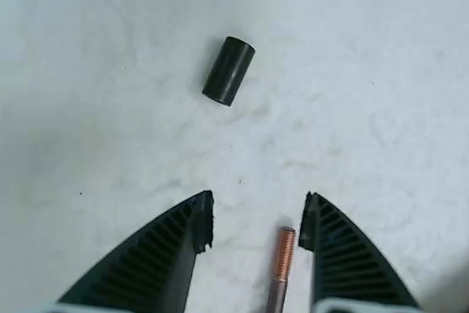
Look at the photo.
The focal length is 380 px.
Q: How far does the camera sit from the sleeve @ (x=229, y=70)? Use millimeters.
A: 199 millimeters
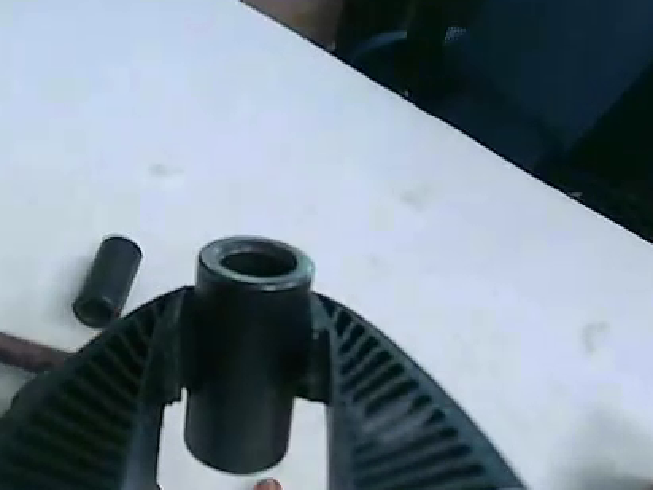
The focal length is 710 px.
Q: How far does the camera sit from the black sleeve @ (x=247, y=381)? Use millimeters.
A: 120 millimeters
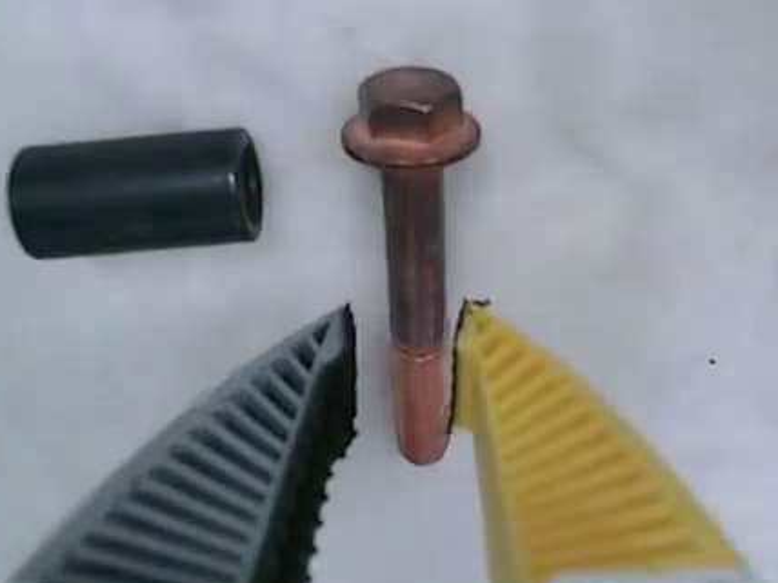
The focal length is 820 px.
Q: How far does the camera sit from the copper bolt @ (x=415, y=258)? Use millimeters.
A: 127 millimeters
